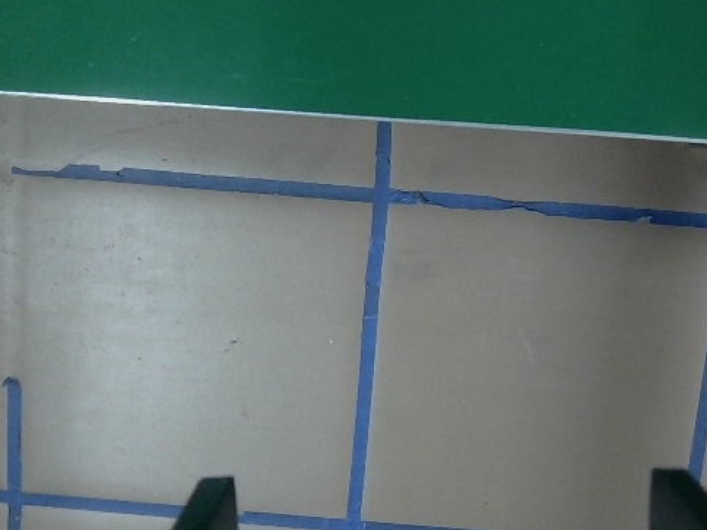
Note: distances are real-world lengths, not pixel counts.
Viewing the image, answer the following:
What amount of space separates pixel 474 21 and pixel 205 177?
206 millimetres

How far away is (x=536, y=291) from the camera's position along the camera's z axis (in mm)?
461

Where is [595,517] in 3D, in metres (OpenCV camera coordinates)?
(0.173, 0.181, 0.485)

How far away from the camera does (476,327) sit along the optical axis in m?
0.47

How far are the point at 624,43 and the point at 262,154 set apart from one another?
0.23m

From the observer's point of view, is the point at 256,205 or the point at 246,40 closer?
the point at 246,40

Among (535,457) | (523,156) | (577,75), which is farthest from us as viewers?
(535,457)

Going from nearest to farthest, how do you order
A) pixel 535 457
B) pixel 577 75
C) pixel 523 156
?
pixel 577 75, pixel 523 156, pixel 535 457

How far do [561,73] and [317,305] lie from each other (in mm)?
220

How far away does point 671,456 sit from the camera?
474 mm

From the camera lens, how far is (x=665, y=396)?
467 mm

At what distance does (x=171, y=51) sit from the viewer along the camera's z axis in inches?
14.99

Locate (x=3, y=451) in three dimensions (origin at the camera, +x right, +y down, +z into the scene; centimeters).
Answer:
(-25.0, 13.4, 50.4)

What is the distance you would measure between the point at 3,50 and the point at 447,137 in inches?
10.56

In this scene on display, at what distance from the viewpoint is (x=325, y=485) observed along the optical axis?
49.3cm

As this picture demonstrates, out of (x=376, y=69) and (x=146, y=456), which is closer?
(x=376, y=69)

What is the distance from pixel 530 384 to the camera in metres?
0.47

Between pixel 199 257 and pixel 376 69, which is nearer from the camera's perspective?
pixel 376 69

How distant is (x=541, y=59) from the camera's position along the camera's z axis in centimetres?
36.8

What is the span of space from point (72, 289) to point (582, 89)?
0.36 metres

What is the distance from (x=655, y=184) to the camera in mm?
444

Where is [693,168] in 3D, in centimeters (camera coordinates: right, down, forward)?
(22.6, -6.4, 44.0)

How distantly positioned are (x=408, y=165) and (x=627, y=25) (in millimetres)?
159
